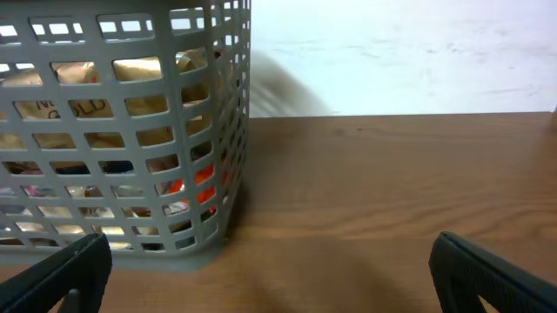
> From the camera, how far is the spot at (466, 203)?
36.3 centimetres
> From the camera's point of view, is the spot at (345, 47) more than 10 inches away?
yes
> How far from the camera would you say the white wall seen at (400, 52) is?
55.2 centimetres
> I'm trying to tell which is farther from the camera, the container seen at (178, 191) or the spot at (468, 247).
the container seen at (178, 191)
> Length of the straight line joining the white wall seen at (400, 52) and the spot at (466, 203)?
32.6 centimetres
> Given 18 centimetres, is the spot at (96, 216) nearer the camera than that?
no
